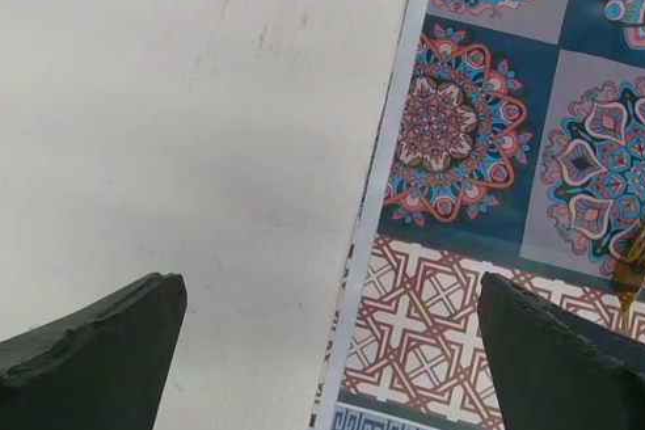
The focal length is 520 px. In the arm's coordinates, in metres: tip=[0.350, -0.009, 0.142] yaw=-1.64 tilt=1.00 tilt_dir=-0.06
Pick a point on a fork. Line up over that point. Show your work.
Fork: at (635, 264)
Where the gripper would land: (331, 286)
Offset right in the picture: about 0.158 m
Offset up in the picture: about 0.012 m
Picture right, in the arm's axes = (cos(yaw), sin(yaw)) = (cos(-1.64), sin(-1.64)) = (-0.069, -0.998)
Picture up, in the arm's axes = (-sin(yaw), cos(yaw)) = (0.998, -0.069)
Move = offset right * picture right + offset up * picture up = 0.158 * (-0.069, -0.998) + 0.012 * (0.998, -0.069) = (0.001, -0.159) m
Goal = tip + move = (0.350, -0.009) + (0.001, -0.159) = (0.351, -0.168) m
Length of the move = sqrt(0.001^2 + (-0.159)^2) = 0.159 m
Lined up already (within 0.02 m)? 0.159 >= 0.02, so no
